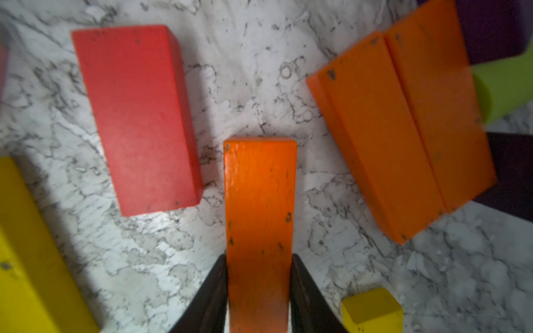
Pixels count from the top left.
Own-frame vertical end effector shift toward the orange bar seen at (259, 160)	Up
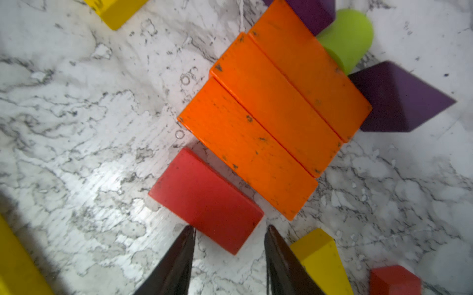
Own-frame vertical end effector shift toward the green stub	Up
